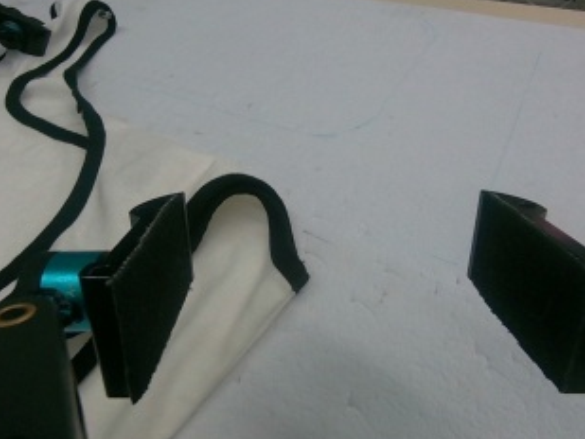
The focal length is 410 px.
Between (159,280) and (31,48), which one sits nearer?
(159,280)

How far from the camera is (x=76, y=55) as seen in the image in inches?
12.92

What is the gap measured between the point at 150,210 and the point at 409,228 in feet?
0.395

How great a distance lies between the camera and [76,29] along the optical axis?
1.168 feet

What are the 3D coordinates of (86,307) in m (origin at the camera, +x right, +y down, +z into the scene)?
(-0.034, 0.015, 0.068)

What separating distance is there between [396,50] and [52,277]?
281 millimetres

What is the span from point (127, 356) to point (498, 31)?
336mm

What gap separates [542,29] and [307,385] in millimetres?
311

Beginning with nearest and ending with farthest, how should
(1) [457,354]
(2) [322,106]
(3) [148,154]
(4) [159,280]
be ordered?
(4) [159,280]
(1) [457,354]
(3) [148,154]
(2) [322,106]

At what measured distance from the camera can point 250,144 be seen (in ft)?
0.752

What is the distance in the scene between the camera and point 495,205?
9.4 centimetres

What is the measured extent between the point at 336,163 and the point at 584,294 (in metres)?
0.153

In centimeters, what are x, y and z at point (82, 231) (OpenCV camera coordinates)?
(-9.8, 0.6, 19.0)

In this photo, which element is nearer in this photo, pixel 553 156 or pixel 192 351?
pixel 192 351

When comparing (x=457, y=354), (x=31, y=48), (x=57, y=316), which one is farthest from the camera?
(x=31, y=48)

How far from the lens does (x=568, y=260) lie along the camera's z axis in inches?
2.82

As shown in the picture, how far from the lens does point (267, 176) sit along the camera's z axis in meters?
0.210

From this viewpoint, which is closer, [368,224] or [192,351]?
[192,351]

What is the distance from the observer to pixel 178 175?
21.5 cm

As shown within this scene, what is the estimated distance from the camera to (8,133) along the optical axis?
25.7 cm

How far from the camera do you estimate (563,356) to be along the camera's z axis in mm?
74

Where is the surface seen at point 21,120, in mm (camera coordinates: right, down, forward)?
(-175, -64, 264)

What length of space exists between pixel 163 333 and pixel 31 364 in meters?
0.034
